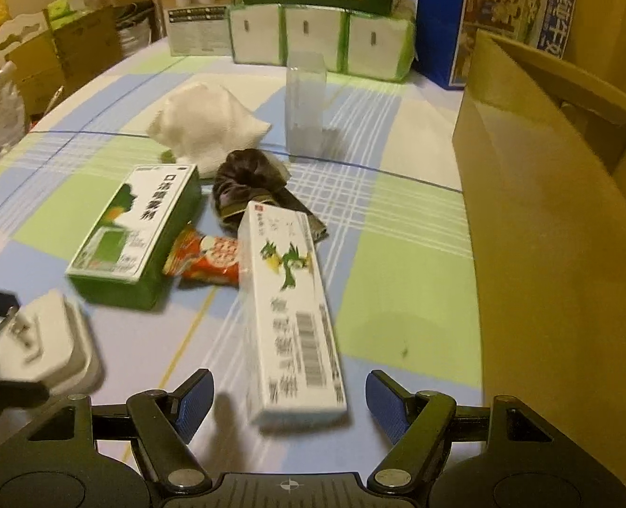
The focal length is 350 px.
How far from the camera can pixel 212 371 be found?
0.177m

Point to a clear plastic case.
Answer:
[307,108]

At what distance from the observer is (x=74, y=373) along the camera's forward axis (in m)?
0.150

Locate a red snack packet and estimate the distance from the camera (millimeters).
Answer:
(208, 258), 207 millimeters

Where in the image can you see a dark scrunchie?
[248,178]

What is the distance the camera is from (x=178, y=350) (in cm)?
18.4

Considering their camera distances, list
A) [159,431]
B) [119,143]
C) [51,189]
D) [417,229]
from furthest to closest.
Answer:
[119,143] → [51,189] → [417,229] → [159,431]

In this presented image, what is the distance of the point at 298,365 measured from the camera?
148 millimetres

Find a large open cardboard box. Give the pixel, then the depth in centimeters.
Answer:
(549, 202), 13.2 centimeters

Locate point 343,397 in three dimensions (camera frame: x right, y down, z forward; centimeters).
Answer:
(1.4, 6.3, 14.7)

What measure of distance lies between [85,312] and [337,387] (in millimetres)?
168

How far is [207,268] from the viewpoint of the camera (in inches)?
8.06

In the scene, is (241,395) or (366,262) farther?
(366,262)

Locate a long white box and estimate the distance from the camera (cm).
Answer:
(290, 305), 16.9 cm

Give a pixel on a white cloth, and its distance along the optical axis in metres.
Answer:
(205,122), 0.263 metres

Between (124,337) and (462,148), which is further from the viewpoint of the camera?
(462,148)

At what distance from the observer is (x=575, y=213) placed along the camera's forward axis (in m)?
0.110

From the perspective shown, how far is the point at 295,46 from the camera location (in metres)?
0.437

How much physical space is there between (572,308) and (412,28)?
0.416 meters

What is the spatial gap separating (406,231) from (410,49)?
0.300 metres

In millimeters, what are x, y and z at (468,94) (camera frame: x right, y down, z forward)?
(147, -153, 287)

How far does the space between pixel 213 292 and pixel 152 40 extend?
1668mm

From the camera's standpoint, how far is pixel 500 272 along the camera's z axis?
7.26 inches
